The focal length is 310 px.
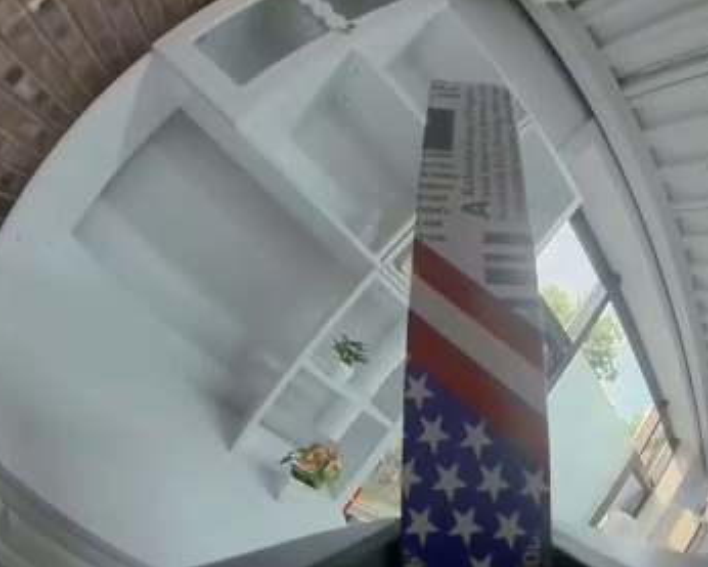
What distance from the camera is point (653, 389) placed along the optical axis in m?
1.901

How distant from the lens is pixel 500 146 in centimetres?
12.1

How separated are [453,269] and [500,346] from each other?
0.101 ft

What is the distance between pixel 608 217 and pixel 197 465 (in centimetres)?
214.2

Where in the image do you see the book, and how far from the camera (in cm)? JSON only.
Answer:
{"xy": [471, 461], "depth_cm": 7.0}

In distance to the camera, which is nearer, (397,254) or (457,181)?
(457,181)

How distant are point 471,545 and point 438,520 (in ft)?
0.038

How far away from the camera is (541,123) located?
3.982 ft

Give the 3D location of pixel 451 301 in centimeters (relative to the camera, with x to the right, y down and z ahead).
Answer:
(3.0, 0.5, 9.5)

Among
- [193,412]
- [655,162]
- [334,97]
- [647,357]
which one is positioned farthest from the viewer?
[647,357]

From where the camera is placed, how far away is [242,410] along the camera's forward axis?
88.8 centimetres

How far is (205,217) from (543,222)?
974 millimetres

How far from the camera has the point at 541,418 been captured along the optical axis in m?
0.070

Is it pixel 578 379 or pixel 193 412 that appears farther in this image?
pixel 578 379

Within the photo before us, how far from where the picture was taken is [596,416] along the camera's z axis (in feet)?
5.594

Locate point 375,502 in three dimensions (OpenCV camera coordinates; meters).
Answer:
(0.046, 1.190, 1.451)

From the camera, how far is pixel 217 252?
920mm

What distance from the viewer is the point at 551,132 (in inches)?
48.23
